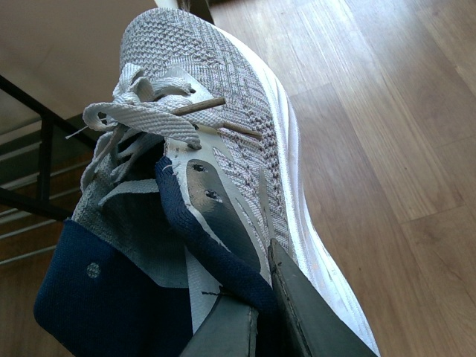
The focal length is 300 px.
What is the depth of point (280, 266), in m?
0.079
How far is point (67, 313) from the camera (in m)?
0.108
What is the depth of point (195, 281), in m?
0.087
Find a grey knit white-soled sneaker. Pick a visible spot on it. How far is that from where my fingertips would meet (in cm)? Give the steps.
Where the fingertips would meet: pixel (261, 248), depth ~ 10.0 cm
Grey knit white-soled sneaker: pixel (195, 216), depth ~ 7.4 cm
Ahead = object depth - fingertip depth = 7.4 - 10.0 = -2.6 cm
Right of the fingertips ~ -1.8 cm
Down from the fingertips ~ -1.4 cm
Distance = sqrt(ahead**2 + right**2 + down**2) = sqrt((-2.6)**2 + (-1.8)**2 + (-1.4)**2) = 3.5 cm
